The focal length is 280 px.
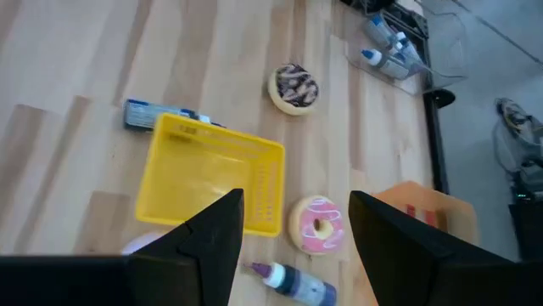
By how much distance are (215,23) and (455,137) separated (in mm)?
2633

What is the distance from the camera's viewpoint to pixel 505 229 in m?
2.379

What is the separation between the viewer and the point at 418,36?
68.7 centimetres

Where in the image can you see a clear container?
(396, 47)

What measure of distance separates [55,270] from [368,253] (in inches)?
3.24

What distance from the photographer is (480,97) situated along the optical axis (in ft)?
9.470

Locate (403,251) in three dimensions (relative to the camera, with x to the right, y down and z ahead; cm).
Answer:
(3.4, 2.5, 7.0)

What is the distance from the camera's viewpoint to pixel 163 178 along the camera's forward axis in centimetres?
32.6

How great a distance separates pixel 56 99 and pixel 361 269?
0.462m

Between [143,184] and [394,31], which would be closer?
[143,184]

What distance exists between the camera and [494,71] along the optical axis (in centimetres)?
322.2

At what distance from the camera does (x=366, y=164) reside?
49.5 centimetres

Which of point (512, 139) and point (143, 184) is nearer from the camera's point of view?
point (143, 184)

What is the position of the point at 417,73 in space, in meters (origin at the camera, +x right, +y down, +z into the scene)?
(0.334, -0.185, 0.629)

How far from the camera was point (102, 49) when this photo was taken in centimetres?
33.7

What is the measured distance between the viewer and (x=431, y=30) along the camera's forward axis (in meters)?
0.699

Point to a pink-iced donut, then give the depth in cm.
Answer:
(316, 225), 38.8 cm

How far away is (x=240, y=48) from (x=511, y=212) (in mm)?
3134
